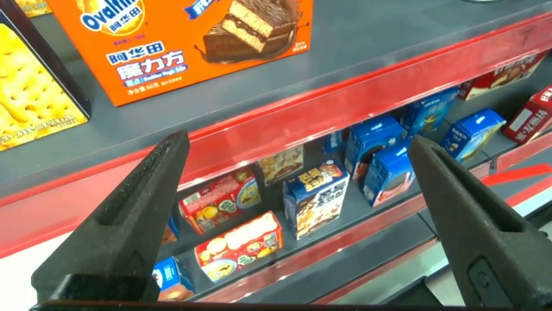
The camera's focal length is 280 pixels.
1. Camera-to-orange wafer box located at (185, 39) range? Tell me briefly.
Roughly 19cm.
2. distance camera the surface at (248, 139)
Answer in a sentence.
Its depth is about 21cm.
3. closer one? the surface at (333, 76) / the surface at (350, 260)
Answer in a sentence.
I'd say the surface at (333, 76).
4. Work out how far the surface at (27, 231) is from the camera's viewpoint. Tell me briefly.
18cm.
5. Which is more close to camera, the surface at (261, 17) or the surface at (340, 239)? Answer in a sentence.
The surface at (261, 17) is closer.
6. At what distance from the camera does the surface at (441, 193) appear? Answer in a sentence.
It's roughly 10cm from the lens.
